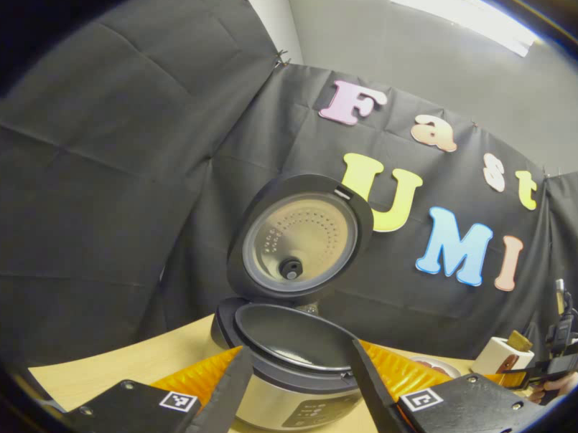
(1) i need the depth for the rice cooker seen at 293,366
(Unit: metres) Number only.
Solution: 0.199
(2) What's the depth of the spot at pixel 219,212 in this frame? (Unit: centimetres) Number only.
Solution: 89.4
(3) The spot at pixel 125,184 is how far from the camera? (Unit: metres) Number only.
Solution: 0.548
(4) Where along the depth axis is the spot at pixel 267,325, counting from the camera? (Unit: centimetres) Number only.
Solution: 36.4
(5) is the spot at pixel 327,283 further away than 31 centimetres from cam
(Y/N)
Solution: Y.
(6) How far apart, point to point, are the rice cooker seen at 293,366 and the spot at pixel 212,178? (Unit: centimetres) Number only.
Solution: 87.5
